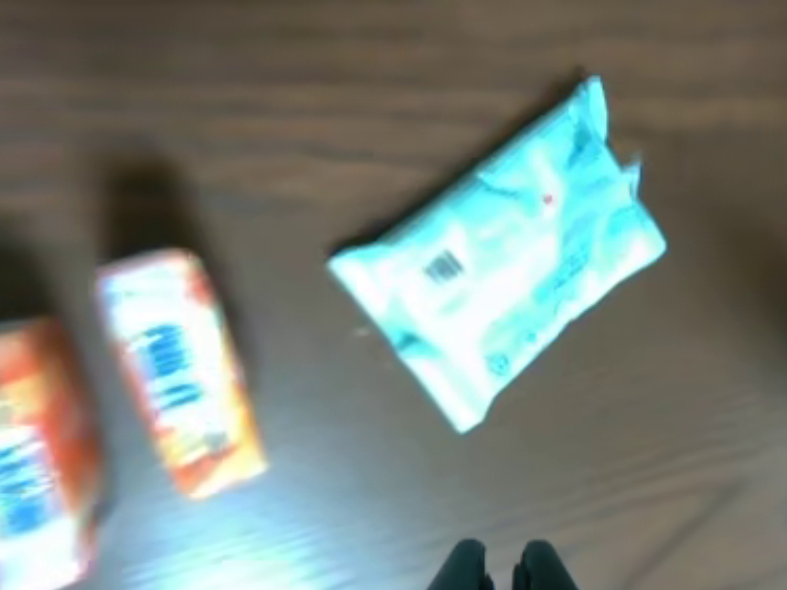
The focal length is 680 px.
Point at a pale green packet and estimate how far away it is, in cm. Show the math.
Pixel: (513, 253)
Opposite edges: (395, 347), (639, 177)
Apparent size = sqrt((639 - 395)**2 + (347 - 177)**2) = 297 px
Actual size ~ 12.2 cm
Distance from the camera = focal length * actual size / apparent size = 680 * 12.2 / 297 = 27.9 cm
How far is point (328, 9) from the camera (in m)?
0.252
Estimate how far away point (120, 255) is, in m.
0.235
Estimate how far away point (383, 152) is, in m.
0.267
